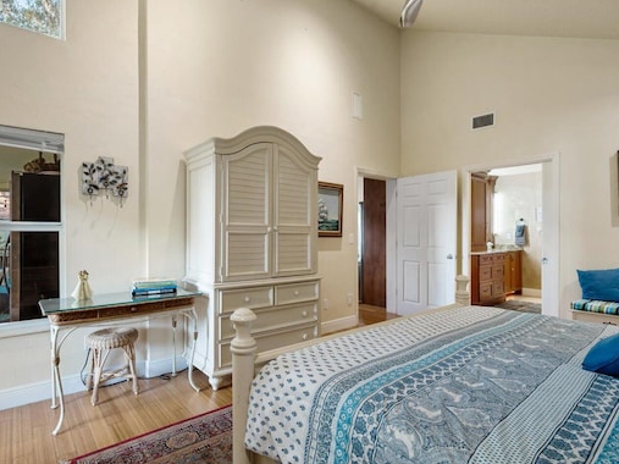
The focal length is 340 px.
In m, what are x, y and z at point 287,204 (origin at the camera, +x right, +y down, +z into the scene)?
(-0.21, -0.25, 3.13)

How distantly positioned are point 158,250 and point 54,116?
4.20 feet

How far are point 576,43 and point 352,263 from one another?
11.3 feet

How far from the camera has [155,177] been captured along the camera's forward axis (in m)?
2.91

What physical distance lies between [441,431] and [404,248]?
14.0ft

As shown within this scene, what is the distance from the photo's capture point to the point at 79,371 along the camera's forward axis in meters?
2.58

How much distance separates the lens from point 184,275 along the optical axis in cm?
307

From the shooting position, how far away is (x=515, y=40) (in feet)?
14.0

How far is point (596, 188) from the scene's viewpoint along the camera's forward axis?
377 cm

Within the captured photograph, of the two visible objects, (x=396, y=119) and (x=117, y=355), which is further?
(x=396, y=119)

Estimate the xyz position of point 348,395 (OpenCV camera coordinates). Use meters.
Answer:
(0.13, 0.54, 1.15)

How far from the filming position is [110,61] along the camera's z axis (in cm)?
268

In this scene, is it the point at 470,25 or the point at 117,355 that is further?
the point at 470,25

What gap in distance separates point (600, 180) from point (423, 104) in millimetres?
2352

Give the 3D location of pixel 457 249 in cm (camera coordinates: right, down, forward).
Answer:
(195, 23, 467)

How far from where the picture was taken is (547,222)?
160 inches

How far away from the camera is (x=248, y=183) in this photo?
285cm

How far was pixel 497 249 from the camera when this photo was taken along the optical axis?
6.51 metres

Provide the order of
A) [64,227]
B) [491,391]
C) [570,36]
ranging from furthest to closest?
[570,36] > [64,227] > [491,391]

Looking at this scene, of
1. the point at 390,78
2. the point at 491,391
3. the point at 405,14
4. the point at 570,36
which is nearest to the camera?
the point at 491,391

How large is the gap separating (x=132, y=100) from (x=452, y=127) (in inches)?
159

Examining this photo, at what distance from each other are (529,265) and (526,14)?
4799 mm

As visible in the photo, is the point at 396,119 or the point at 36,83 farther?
the point at 396,119
